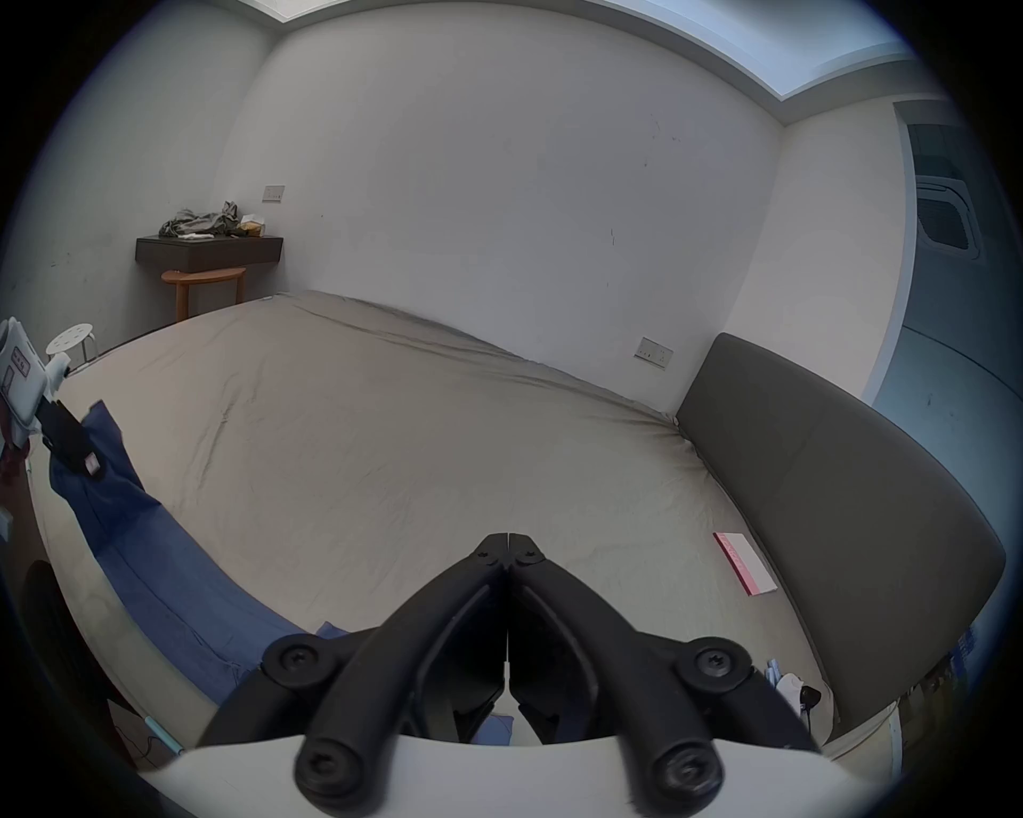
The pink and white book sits 0.527 meters from the camera.
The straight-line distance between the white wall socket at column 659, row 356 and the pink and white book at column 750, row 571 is 1.025 meters.
